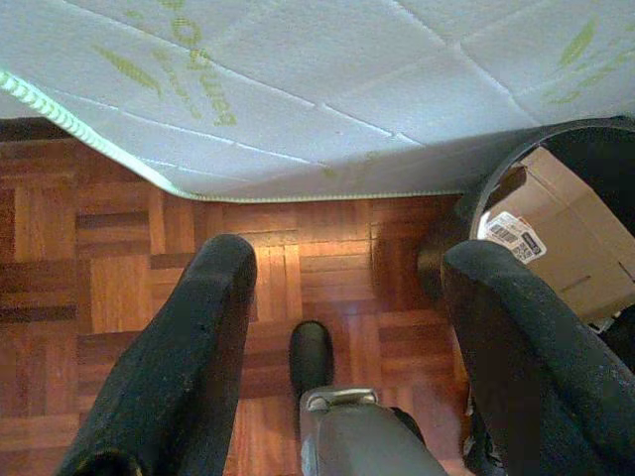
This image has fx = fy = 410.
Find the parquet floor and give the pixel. (120, 287)
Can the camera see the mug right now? no
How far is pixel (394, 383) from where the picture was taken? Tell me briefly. That's 661 millimetres.
